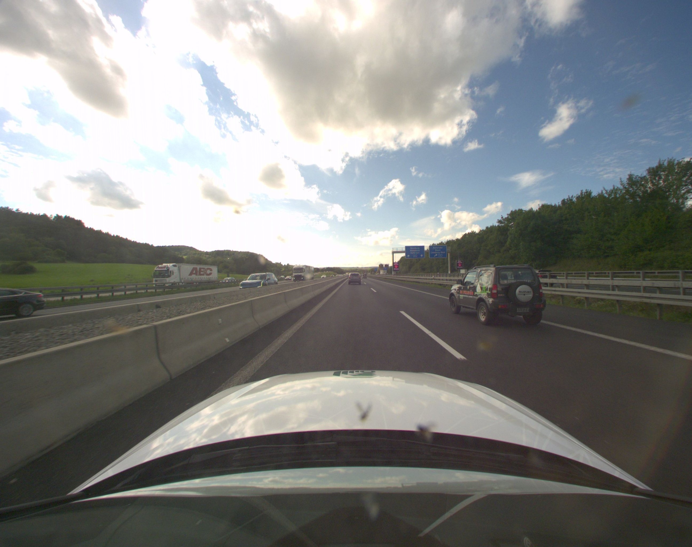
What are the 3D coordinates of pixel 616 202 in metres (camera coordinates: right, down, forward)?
(34.30, -8.78, 33.39)

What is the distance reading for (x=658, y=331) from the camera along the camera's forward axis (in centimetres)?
633

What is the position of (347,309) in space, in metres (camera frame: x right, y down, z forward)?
(-0.15, 1.57, 11.00)

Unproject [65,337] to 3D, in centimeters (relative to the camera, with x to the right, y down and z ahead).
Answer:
(-414, 94, 375)

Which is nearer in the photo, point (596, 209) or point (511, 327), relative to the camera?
point (511, 327)

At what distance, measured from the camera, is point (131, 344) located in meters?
3.31

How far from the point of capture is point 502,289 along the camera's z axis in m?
6.61

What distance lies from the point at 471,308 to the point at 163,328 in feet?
26.9

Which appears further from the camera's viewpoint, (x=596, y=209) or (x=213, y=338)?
(x=596, y=209)

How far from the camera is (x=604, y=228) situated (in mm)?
33545

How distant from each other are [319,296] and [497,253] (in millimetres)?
52761

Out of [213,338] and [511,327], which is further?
[511,327]

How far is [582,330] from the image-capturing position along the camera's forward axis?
6605 mm

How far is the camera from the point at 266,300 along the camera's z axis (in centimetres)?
849

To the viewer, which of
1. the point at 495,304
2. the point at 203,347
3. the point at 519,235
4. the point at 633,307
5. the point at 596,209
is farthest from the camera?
the point at 519,235

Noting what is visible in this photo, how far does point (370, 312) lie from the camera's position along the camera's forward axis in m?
10.3

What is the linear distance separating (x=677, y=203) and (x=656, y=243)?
5520 mm

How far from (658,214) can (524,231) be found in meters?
15.0

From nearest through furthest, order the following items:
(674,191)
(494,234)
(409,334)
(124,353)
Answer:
(124,353), (409,334), (674,191), (494,234)

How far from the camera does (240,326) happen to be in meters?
6.34

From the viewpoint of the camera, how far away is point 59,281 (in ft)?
229

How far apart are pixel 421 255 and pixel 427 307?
210 ft

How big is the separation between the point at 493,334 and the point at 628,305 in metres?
9.89
